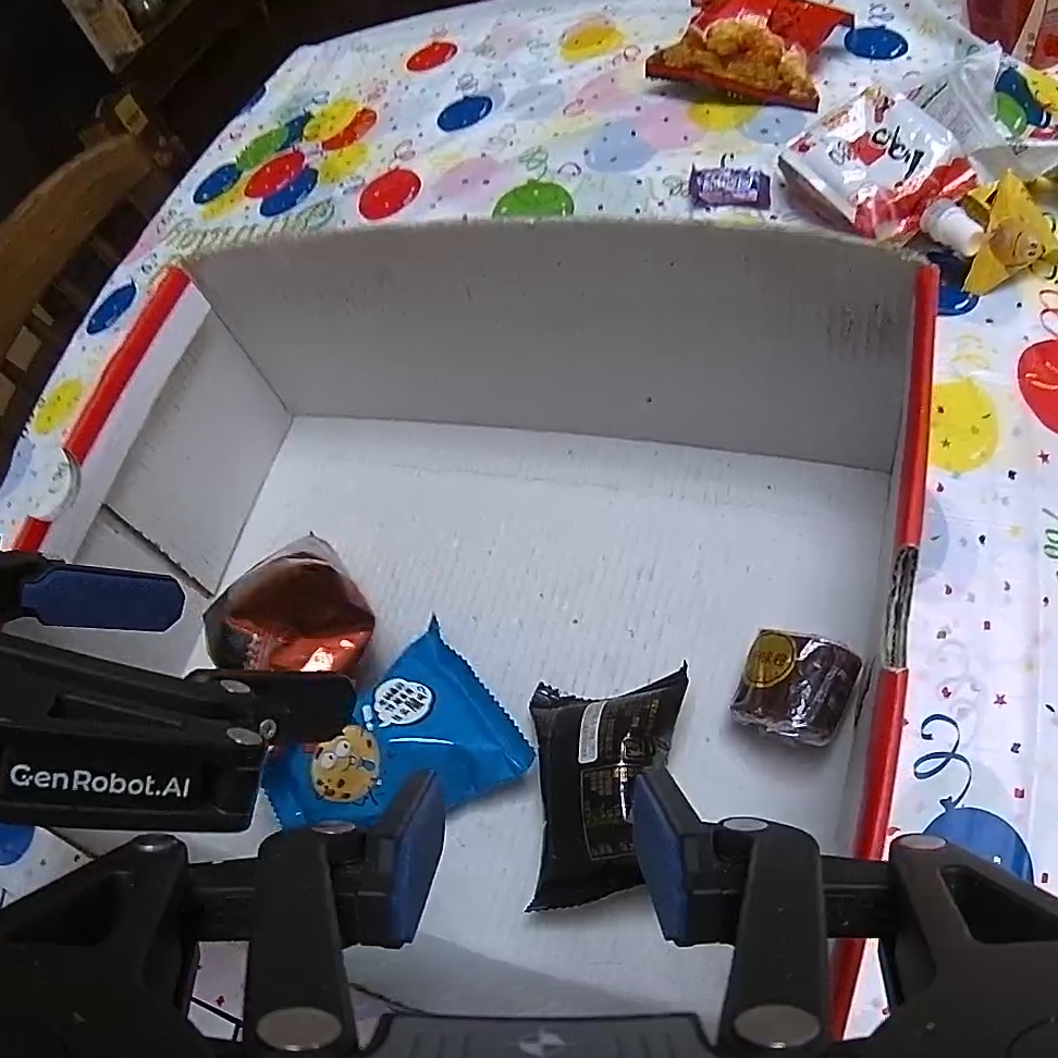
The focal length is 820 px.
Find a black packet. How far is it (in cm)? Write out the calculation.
Location: (603, 772)
Endpoints: (607, 895), (608, 698)
Span in the image = √((608 − 607)² + (895 − 698)²) = 197 px
True span ≈ 6.0 cm
Distance = focal length × true span ÷ span in the image = 820 × 6.0 ÷ 197 = 25.0 cm
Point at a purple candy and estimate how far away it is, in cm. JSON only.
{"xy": [727, 187], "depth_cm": 36.0}
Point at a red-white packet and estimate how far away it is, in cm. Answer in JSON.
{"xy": [874, 158], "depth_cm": 31.1}
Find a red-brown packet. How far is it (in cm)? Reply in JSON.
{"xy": [291, 618], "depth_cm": 25.4}
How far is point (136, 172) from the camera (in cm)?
64.3
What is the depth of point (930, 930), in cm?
6.7
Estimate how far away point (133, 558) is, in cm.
29.2
